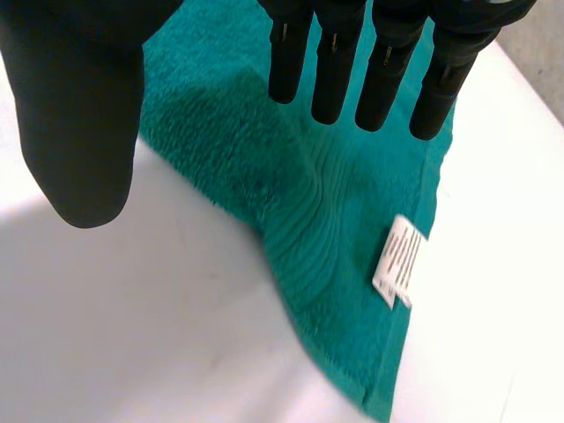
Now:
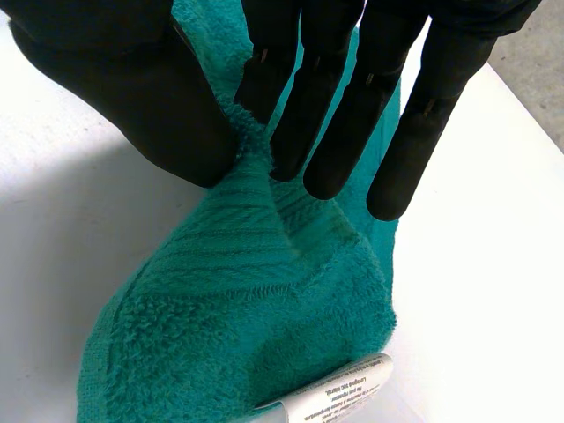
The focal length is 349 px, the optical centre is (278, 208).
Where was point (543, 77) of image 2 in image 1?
out of view
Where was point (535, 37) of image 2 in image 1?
out of view
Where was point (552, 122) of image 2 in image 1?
out of view
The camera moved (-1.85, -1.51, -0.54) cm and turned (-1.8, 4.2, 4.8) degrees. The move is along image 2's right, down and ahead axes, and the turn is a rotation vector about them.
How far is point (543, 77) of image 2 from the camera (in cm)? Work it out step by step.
Match in image 1: out of view, so can't triangulate
Estimated depth ≈ 50.8 cm
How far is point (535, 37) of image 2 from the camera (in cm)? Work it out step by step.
Match in image 1: out of view, so can't triangulate
Estimated depth ≈ 49.1 cm
